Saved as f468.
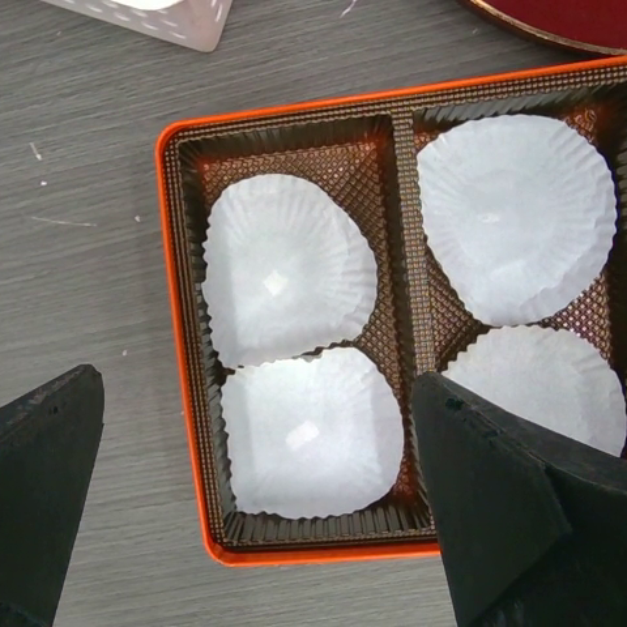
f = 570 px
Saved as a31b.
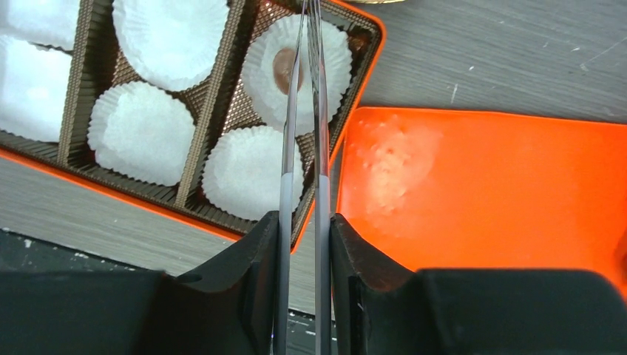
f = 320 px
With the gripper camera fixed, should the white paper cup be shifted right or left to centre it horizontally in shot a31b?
right
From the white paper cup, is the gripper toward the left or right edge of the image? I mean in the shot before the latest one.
left
